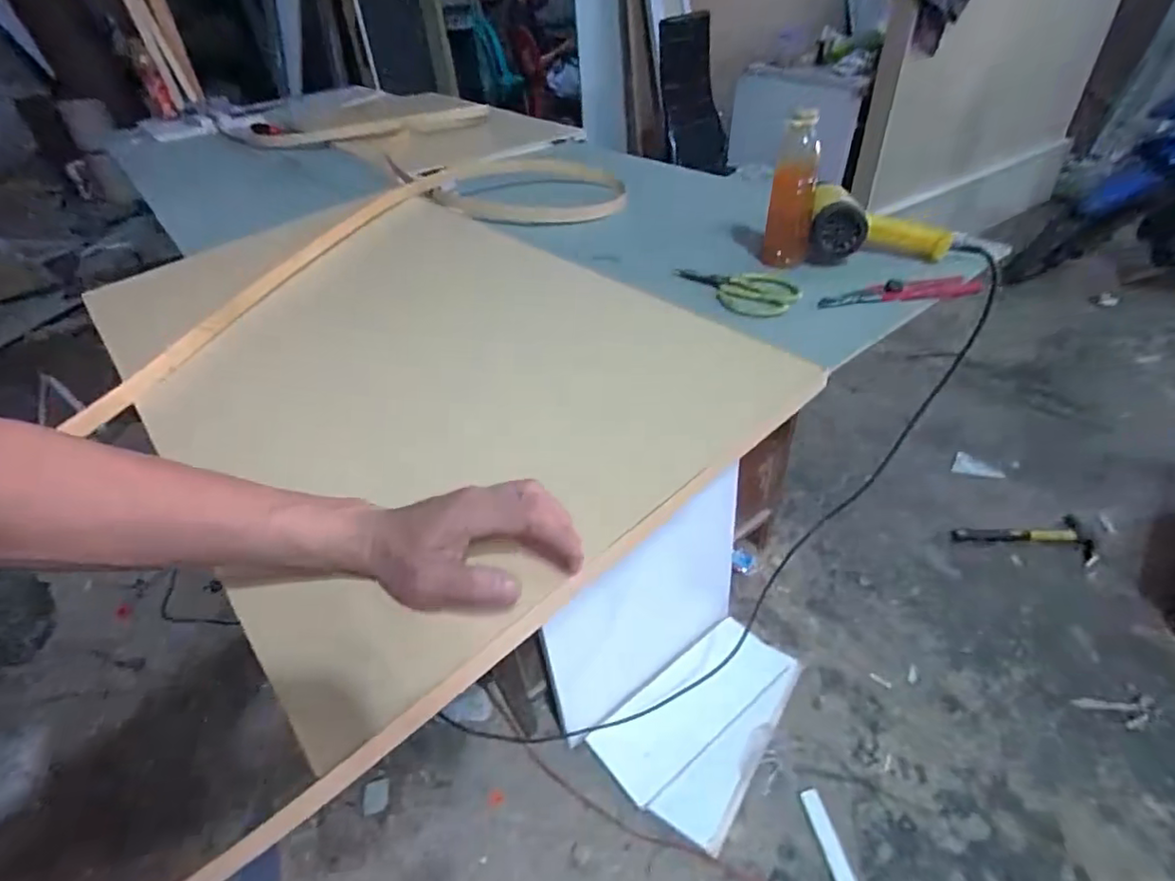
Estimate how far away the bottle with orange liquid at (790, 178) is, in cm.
76.1
